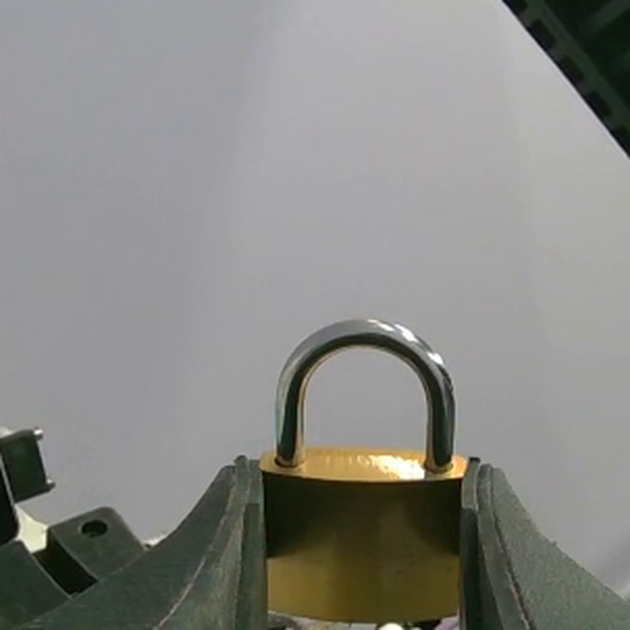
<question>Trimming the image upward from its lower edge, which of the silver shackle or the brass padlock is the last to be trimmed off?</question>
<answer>the silver shackle</answer>
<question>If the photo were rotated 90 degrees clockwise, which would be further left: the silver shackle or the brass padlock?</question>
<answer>the brass padlock</answer>
